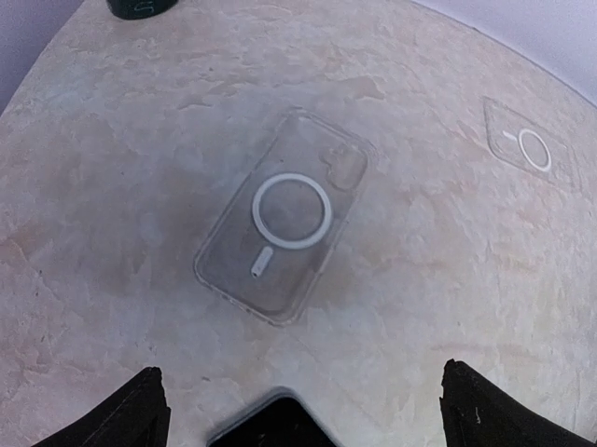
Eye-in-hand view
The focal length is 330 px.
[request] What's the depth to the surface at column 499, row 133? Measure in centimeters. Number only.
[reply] 29.6
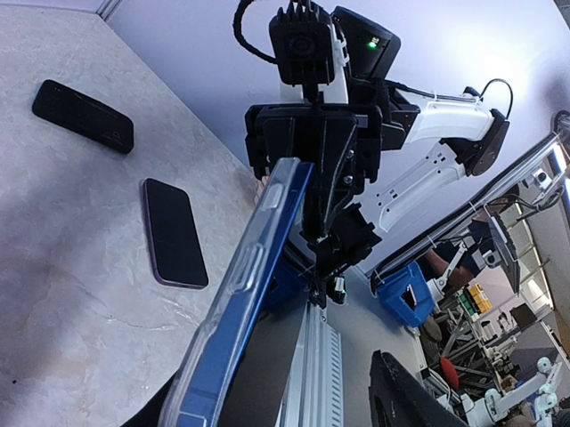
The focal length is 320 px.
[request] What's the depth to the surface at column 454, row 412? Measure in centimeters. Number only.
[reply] 72.2
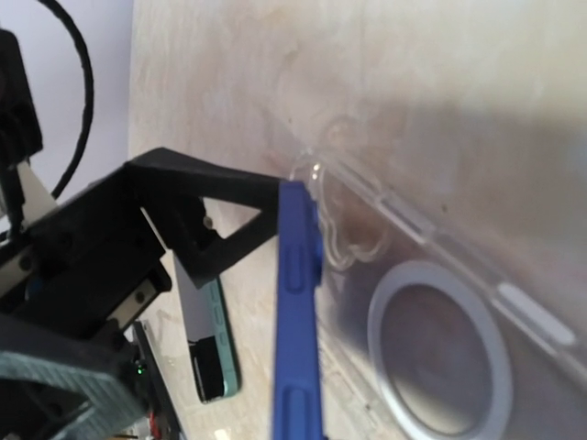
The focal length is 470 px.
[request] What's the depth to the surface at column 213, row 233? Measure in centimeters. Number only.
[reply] 22.1
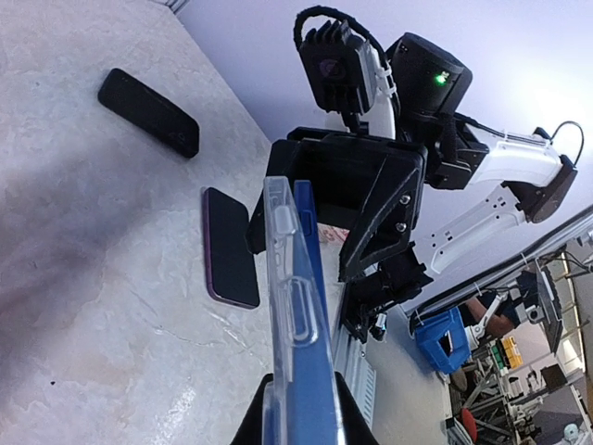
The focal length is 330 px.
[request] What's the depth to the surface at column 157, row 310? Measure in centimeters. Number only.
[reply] 25.3
